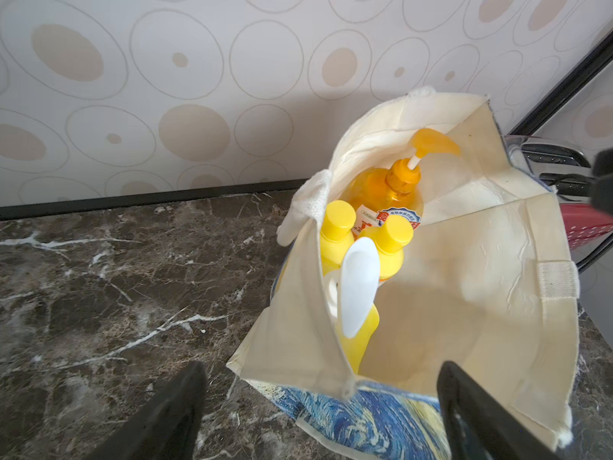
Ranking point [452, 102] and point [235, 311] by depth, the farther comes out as point [235, 311].
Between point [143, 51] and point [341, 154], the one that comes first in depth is point [341, 154].
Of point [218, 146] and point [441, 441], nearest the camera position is point [441, 441].
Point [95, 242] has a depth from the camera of 416 millimeters.
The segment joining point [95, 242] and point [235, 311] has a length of 237 millimeters.
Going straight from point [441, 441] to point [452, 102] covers 366 millimeters.
